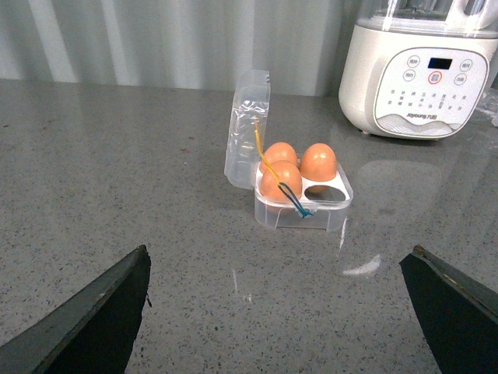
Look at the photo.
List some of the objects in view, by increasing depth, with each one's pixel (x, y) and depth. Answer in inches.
- yellow and blue string: [286, 190]; 11.8 in
- brown egg: [288, 173]; 11.9 in
- clear plastic egg carton: [328, 209]; 12.0 in
- brown egg: [318, 164]; 13.1 in
- brown egg: [280, 150]; 13.4 in
- white kitchen appliance: [414, 68]; 17.7 in

